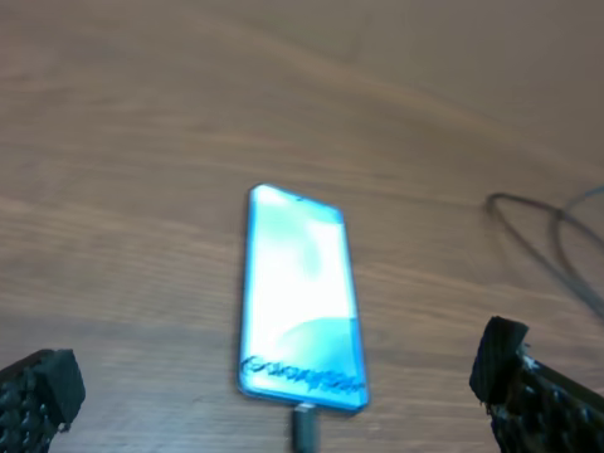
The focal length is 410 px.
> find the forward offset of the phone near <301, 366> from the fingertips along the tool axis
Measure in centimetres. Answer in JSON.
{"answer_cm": 9.5}
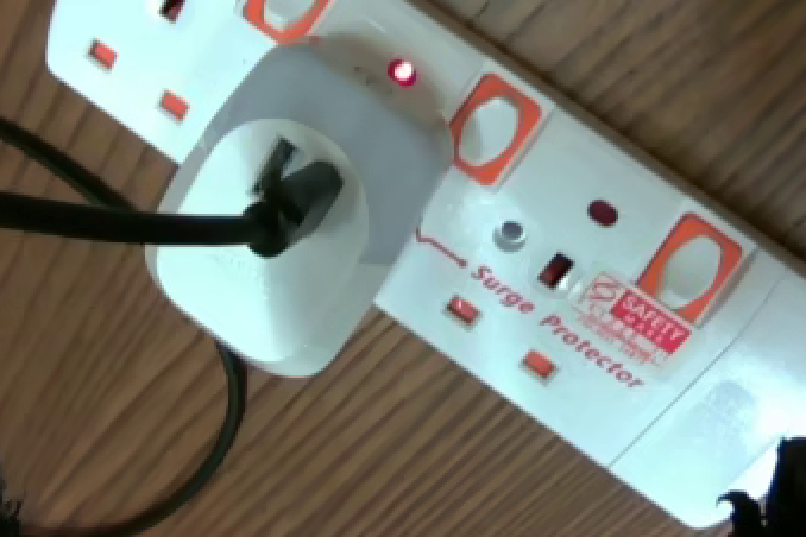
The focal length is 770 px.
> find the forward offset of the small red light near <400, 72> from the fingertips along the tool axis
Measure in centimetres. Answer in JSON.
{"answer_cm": 9.8}
